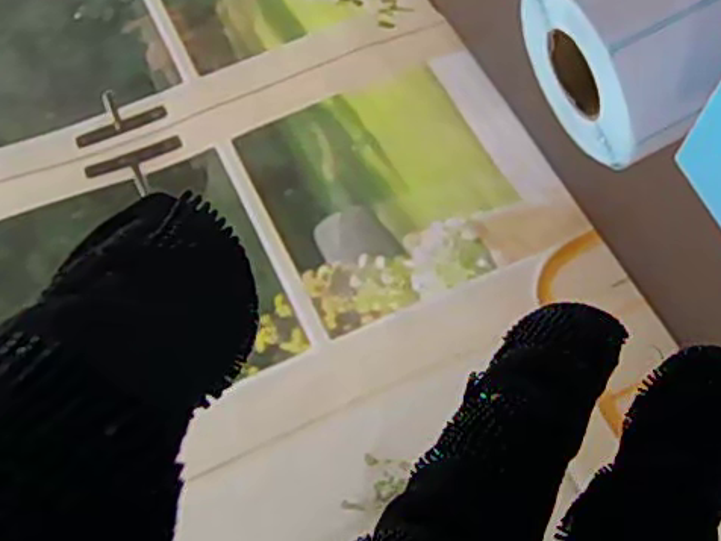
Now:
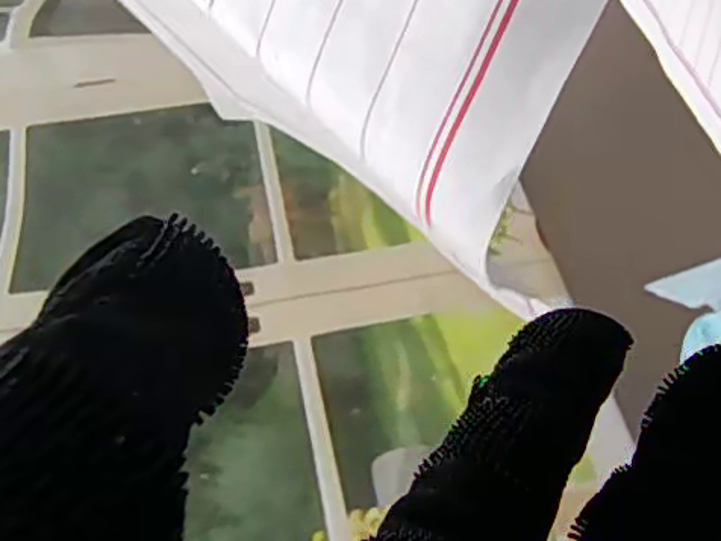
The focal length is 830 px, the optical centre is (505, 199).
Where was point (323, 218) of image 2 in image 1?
[216, 32]
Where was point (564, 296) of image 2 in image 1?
[461, 49]
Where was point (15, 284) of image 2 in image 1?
out of view
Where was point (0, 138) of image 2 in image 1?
out of view
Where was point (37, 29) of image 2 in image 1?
out of view
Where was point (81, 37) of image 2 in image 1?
out of view
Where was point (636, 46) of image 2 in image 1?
out of view
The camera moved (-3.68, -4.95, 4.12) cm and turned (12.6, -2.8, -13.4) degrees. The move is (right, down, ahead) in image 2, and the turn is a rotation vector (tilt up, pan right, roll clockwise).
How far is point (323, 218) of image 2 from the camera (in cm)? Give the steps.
Match in image 1: (216, 32)
Lens distortion: small
Corrected for the turn = (216, 32) rotated by (-12.6, 2.8, 13.4) degrees = (291, 161)
Parallax in y = 161 − 218 = -57 px
Pixels from centre = 161 − 199 = -38 px
Depth = (focal length × move down − pixels from centre × move ahead) / parallax = (830 × (-4.95) − (-38) × 4.12) / (-57) = (-4108.5 − (-156.56)) / (-57) = -3951.94 / (-57) = 69.3 cm
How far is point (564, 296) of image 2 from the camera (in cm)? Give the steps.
Match in image 1: (461, 49)
Lens distortion: small
Corrected for the turn = (461, 49) rotated by (-12.6, 2.8, 13.4) degrees = (516, 230)
Parallax in y = 230 − 296 = -66 px
Pixels from centre = 230 − 199 = 31 px
Depth = (focal length × move down − pixels from centre × move ahead) / parallax = (830 × (-4.95) − 31 × 4.12) / (-66) = (-4108.5 − 127.72) / (-66) = -4236.22 / (-66) = 64.2 cm
